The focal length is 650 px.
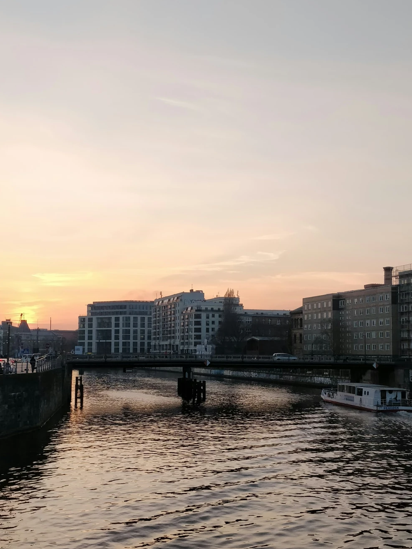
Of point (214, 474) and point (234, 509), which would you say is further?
point (214, 474)

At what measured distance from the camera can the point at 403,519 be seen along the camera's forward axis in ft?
86.7

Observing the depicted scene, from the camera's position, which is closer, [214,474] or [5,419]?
[214,474]

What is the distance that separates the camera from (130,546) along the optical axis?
71.4ft

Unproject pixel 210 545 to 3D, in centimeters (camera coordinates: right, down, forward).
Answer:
(16, 937, 2202)

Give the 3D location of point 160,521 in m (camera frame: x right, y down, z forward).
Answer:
(-1.80, 9.72, 25.06)

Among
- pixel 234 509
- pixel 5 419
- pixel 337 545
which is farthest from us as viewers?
pixel 5 419

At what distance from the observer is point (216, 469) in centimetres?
3645

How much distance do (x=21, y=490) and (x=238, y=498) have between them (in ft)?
33.5

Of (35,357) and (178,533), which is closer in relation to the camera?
(178,533)

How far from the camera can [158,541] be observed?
22.4 metres

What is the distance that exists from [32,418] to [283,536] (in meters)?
34.3

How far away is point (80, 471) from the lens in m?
35.6

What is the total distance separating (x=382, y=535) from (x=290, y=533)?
3392 millimetres

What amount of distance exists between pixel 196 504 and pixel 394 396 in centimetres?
4933

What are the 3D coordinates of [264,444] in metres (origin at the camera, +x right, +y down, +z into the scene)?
(4.26, 12.43, 47.01)

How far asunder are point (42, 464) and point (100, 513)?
12.6m

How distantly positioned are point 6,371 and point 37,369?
30.2 ft

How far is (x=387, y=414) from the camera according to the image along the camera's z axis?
70.6 metres

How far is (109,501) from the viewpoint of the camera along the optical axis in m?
28.3

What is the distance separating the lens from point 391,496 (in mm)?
30517

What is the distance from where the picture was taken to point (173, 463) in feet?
127

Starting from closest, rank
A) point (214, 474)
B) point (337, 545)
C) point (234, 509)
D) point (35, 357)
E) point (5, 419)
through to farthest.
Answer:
point (337, 545)
point (234, 509)
point (214, 474)
point (5, 419)
point (35, 357)
